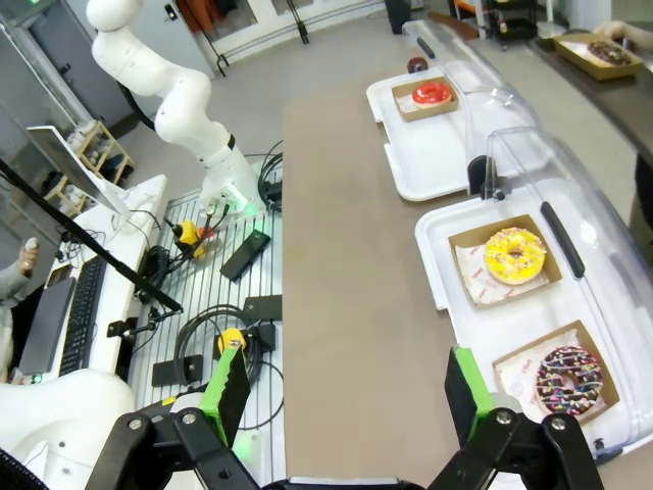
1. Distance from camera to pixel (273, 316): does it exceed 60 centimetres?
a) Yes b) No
a) Yes
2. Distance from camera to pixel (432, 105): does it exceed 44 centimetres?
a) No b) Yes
b) Yes
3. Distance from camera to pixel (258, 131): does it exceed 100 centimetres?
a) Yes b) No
a) Yes
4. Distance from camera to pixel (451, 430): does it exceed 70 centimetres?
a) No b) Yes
a) No
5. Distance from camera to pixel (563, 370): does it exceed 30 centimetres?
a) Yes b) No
a) Yes
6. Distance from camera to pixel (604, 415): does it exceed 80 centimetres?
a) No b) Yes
a) No
